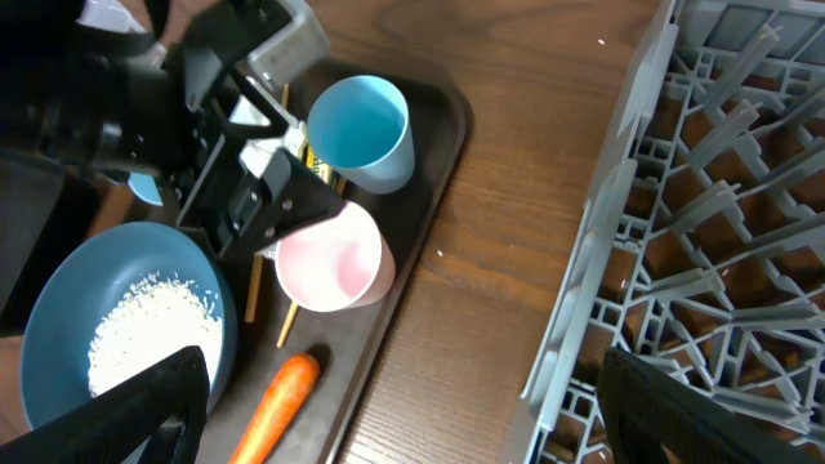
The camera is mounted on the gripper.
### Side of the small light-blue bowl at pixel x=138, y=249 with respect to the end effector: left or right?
left

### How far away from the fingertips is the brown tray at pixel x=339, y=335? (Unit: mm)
271 millimeters

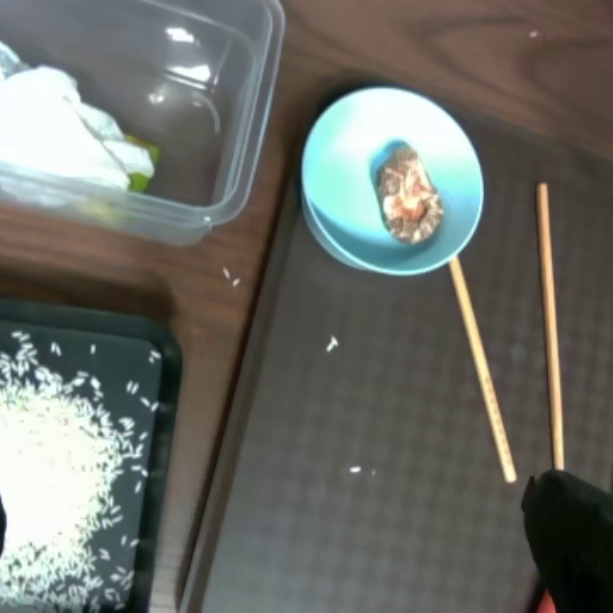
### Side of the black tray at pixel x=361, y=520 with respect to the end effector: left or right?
right

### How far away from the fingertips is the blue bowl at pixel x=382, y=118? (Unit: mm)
333 millimeters

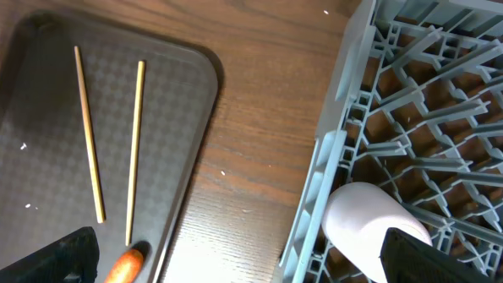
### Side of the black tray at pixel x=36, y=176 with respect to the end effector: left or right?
left

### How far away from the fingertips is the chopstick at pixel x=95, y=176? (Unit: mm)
335 millimeters

